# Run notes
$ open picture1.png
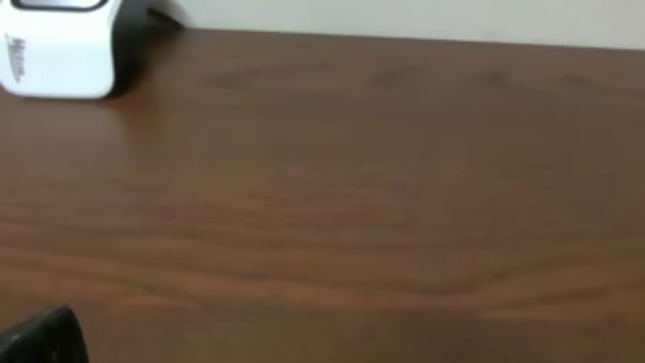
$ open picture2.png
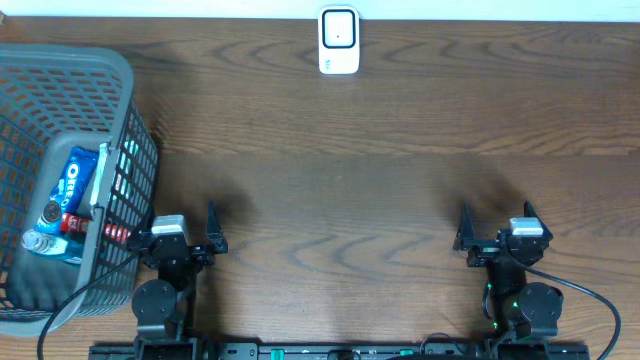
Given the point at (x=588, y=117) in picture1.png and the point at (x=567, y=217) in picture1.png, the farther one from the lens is the point at (x=588, y=117) in picture1.png.
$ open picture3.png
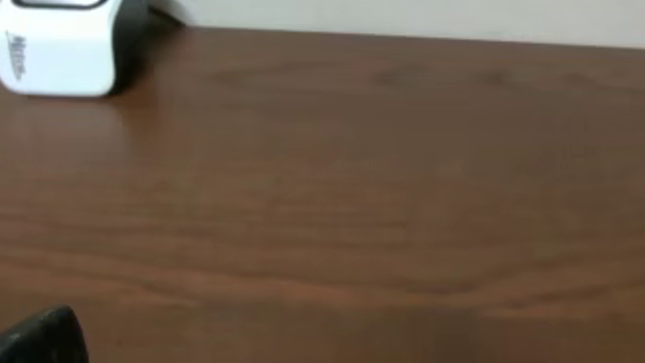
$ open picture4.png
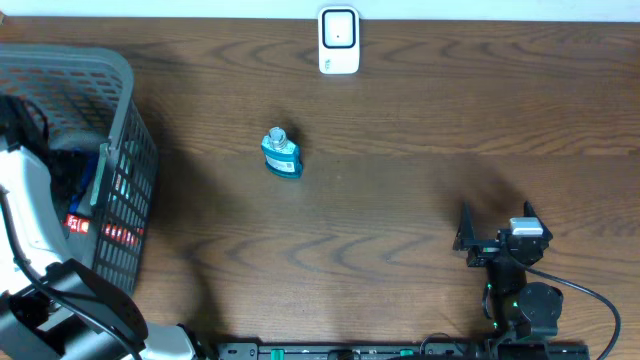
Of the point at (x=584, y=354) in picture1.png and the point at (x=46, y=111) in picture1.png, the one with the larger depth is the point at (x=46, y=111) in picture1.png.
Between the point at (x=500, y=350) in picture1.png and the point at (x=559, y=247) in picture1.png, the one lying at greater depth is the point at (x=559, y=247) in picture1.png.
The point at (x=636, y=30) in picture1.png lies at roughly 23 inches from the camera.
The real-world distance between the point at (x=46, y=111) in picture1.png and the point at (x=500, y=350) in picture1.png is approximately 14 inches.
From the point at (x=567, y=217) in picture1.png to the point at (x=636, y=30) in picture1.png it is 12 inches.
